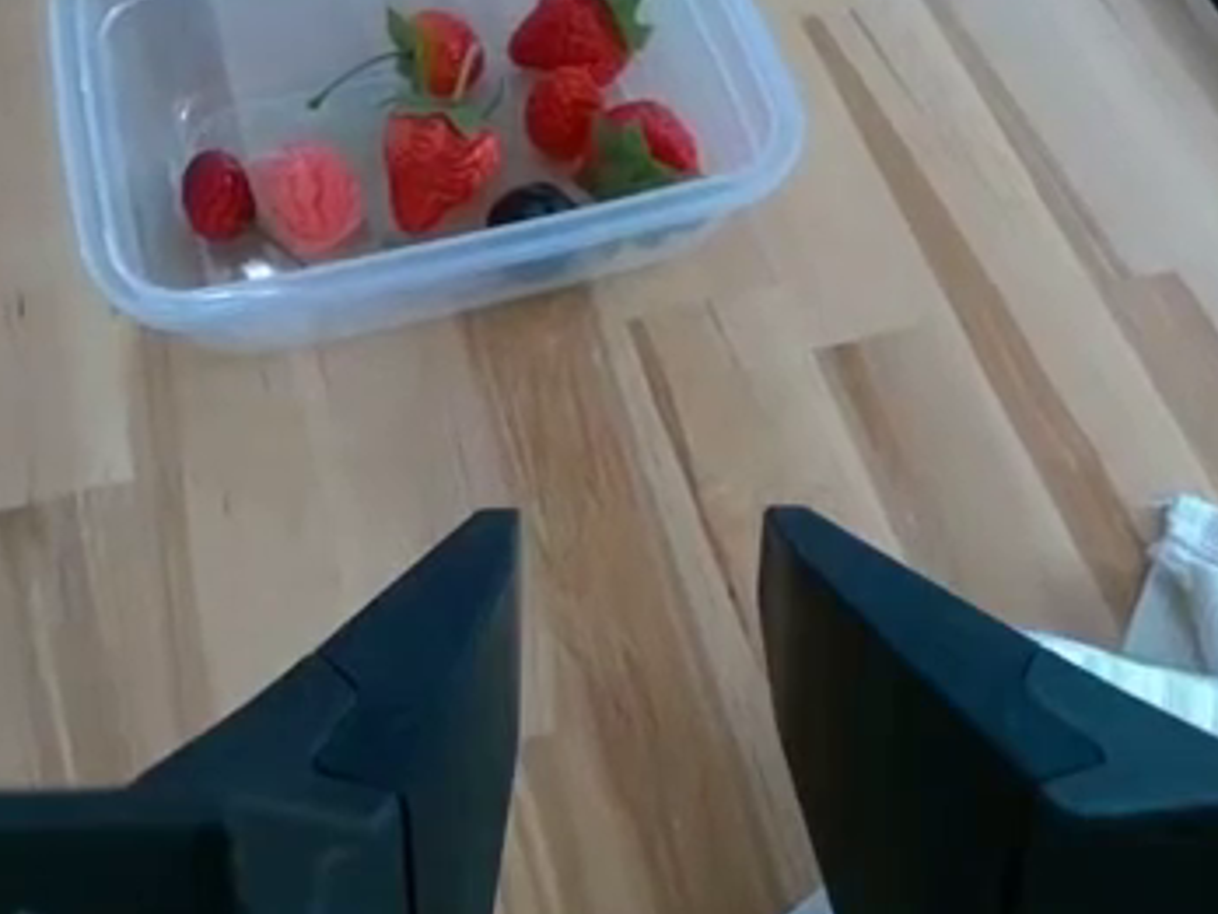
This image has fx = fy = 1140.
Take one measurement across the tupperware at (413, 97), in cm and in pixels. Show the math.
Real size ~ 17.5 cm
Edge pixels: (63, 162), (769, 33)
Size in the image = sqrt((769 - 63)**2 + (162 - 33)**2) = 718 px
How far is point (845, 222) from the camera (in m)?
0.330
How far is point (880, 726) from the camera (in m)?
0.076
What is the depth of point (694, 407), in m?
0.300
